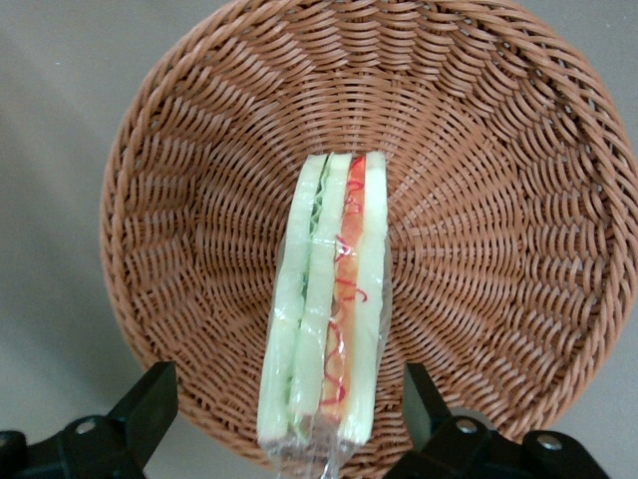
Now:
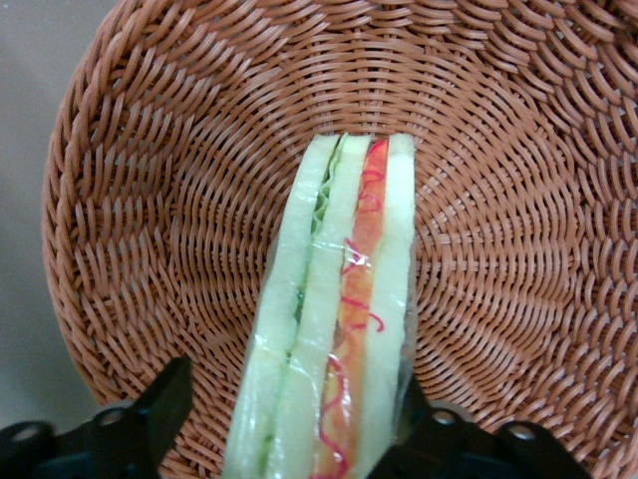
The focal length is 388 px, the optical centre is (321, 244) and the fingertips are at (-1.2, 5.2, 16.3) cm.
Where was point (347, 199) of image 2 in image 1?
[336, 205]
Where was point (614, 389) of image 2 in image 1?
[554, 343]
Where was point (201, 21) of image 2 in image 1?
[216, 74]
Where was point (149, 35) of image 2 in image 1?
[177, 87]
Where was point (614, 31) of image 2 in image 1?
[526, 70]
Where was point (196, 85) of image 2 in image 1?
[213, 120]
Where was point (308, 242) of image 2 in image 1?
[308, 240]
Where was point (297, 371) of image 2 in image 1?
[306, 332]
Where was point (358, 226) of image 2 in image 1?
[345, 225]
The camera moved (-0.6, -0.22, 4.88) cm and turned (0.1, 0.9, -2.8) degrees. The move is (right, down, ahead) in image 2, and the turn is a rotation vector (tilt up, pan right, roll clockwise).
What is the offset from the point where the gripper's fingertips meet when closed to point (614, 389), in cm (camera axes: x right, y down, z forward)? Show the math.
Match in image 1: (554, 343)
Lens distortion: small
With the camera's turn undone = (554, 343) rotated by (-0.1, -0.9, 2.8) degrees = (541, 354)
Parallax in x = 541 - 614 = -73 px
Pixels from centre = 541 - 321 = 220 px
Depth = (focal length * move right - pixels from centre * move ahead) / parallax = (388 * (-0.6) - 220 * 4.88) / (-73) = (-232.8 - 1073.6) / (-73) = -1306.4 / (-73) = 17.9 cm
Right of the camera = (x - centre x) * depth / focal length = (614 - 321) * 17.9 / 388 = 13.5 cm
Down from the camera = (y - centre y) * depth / focal length = (389 - 244) * 17.9 / 388 = 6.7 cm
From the fingertips = (right, down, depth) - fingertips = (13.5, 6.7, 17.9) - (-1.2, 5.2, 16.3) = (14.7, 1.5, 1.6) cm
Would the fingertips close on that exact spot? no
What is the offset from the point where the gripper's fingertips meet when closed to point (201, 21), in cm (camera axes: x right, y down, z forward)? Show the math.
Match in image 1: (216, 74)
Lens distortion: small
With the camera's turn undone = (216, 74) rotated by (-0.1, -0.9, 2.8) degrees = (218, 69)
Parallax in y = 69 - 21 = 48 px
Pixels from centre = 69 - 244 = -175 px
Depth = (focal length * move down - pixels from centre * move ahead) / parallax = (388 * (-0.22) - (-175) * 4.88) / 48 = (-85.36 - (-854)) / 48 = 768.64 / 48 = 16.0 cm
Right of the camera = (x - centre x) * depth / focal length = (201 - 321) * 16.0 / 388 = -4.9 cm
Down from the camera = (y - centre y) * depth / focal length = (21 - 244) * 16.0 / 388 = -9.2 cm
From the fingertips = (right, down, depth) - fingertips = (-4.9, -9.2, 16.0) - (-1.2, 5.2, 16.3) = (-3.7, -14.4, -0.3) cm
Would the fingertips close on that exact spot? no
